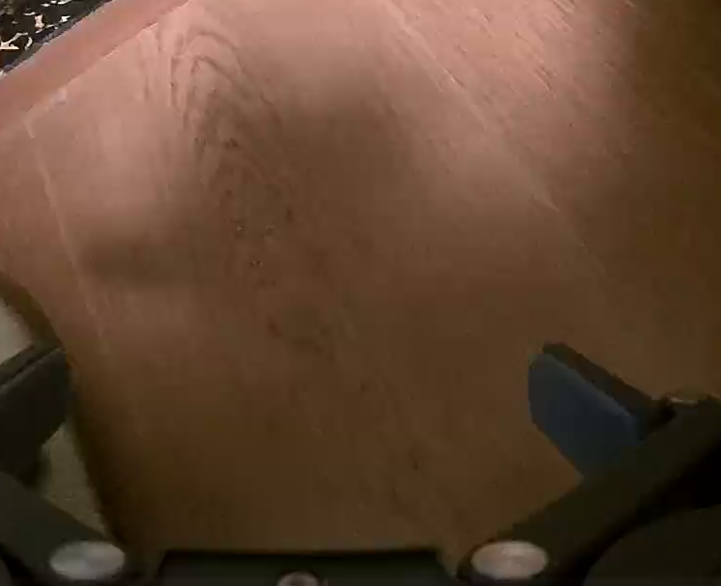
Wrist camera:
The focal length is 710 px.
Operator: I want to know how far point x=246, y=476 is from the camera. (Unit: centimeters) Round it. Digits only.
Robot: 28
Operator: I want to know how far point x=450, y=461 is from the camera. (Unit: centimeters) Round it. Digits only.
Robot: 26
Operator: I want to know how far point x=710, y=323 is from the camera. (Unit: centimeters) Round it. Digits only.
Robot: 25
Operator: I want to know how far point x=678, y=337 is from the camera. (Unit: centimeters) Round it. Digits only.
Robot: 26
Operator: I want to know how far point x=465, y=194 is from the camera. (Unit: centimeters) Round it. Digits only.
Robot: 29
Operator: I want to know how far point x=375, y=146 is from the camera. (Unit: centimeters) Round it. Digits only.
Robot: 31
